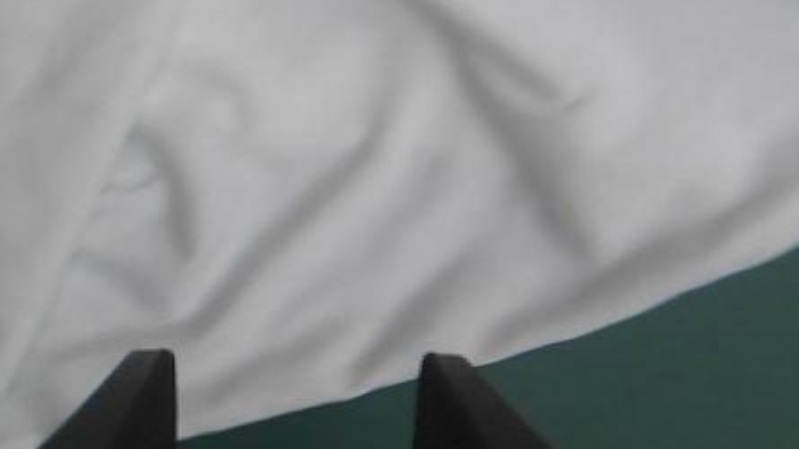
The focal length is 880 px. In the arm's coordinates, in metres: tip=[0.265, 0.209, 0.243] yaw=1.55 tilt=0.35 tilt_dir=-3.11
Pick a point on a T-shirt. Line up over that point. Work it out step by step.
T-shirt: pixel (397, 97)
Spot straight below the gripper: (297, 281)
Error right in the picture ~ 0.029 m
Error up in the picture ~ 0.057 m
Picture right, in the arm's axes = (cos(yaw), sin(yaw)) = (cos(1.55), sin(1.55)) = (0.021, 1.000)
Picture up, in the arm's axes = (-sin(yaw), cos(yaw)) = (-1.000, 0.021)
Move = error right * picture right + error up * picture up = 0.029 * (0.021, 1.000) + 0.057 * (-1.000, 0.021) = (-0.056, 0.030) m
Target = tip + move = (0.265, 0.209) + (-0.056, 0.030) = (0.209, 0.239) m
Distance to move = sqrt((-0.056)**2 + 0.030**2) = 0.064 m
Lined up before moving (within 0.02 m)? 0.064 >= 0.02, so no
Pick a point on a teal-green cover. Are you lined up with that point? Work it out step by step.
Teal-green cover: pixel (649, 387)
Spot straight below the gripper: (297, 281)
Error right in the picture ~ 0.107 m
Error up in the picture ~ -0.030 m
Picture right, in the arm's axes = (cos(yaw), sin(yaw)) = (cos(1.55), sin(1.55)) = (0.021, 1.000)
Picture up, in the arm's axes = (-sin(yaw), cos(yaw)) = (-1.000, 0.021)
Move = error right * picture right + error up * picture up = 0.107 * (0.021, 1.000) + (-0.030) * (-1.000, 0.021) = (0.032, 0.106) m
Target = tip + move = (0.265, 0.209) + (0.032, 0.106) = (0.297, 0.315) m
Distance to move = sqrt(0.032**2 + 0.106**2) = 0.111 m
Lined up (within 0.02 m)? 0.111 >= 0.02, so no
